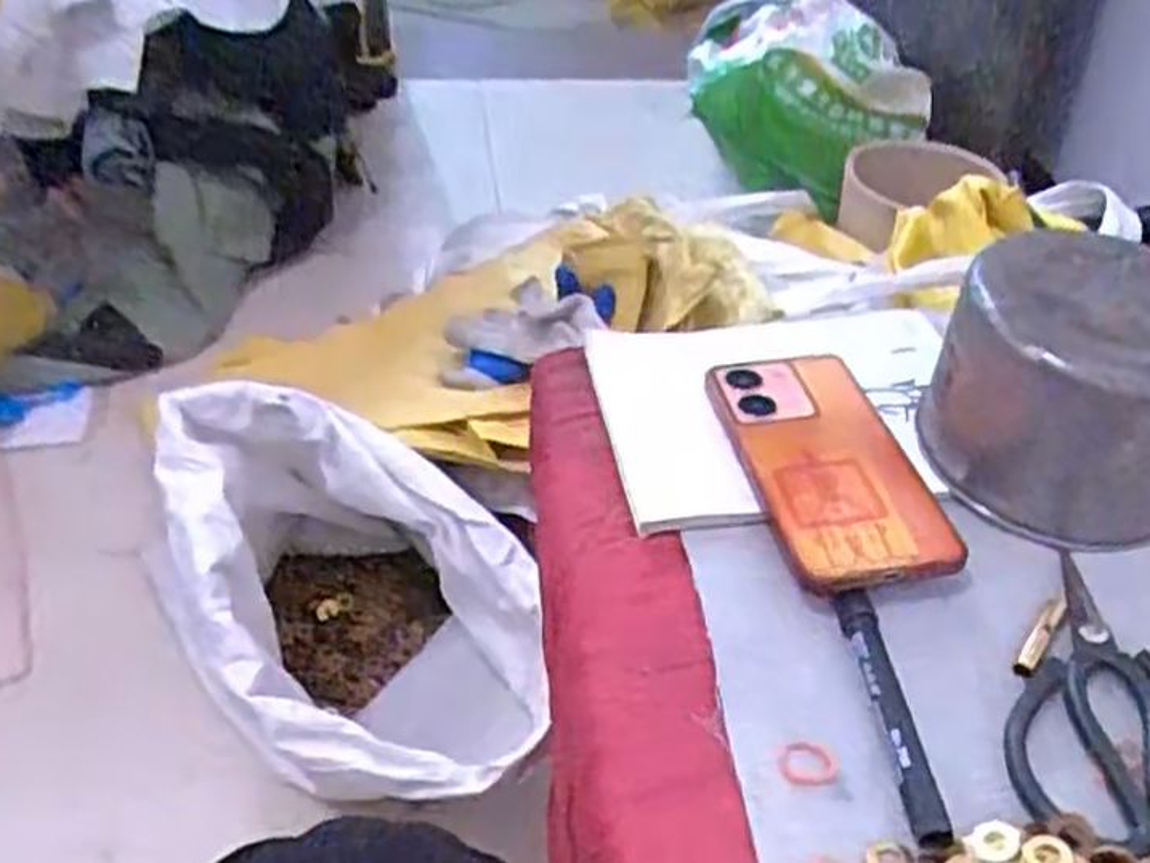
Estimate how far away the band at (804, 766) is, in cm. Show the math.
Opposite edges: (777, 765), (837, 765)
Physical span across the line of sight ~ 2.3 cm
Apparent span = 837 - 777 = 60 px
Focal length ~ 1130 px
Distance = focal length * physical span / apparent span = 1130 * 2.3 / 60 = 43.3 cm
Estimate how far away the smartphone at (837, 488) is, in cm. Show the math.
Opposite edges: (775, 359), (888, 583)
Physical span across the line of sight ~ 11.9 cm
Apparent span = sqrt((888 - 775)**2 + (583 - 359)**2) = 251 px
Distance = focal length * physical span / apparent span = 1130 * 11.9 / 251 = 53.6 cm
